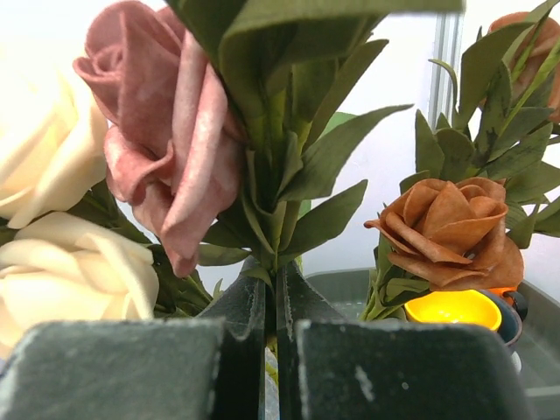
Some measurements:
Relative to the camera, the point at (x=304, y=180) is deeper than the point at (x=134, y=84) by 2.6 cm.
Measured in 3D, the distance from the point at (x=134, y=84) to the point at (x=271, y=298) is 6.4 cm.
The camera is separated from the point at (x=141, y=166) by 8.0 cm.
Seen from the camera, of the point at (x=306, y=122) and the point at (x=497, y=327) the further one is the point at (x=497, y=327).
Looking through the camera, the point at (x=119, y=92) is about 7.6 cm away.
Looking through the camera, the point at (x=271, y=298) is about 9.5 cm away.
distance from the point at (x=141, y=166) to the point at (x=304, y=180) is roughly 4.5 cm
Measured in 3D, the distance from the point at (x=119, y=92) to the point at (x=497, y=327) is 45.4 cm.
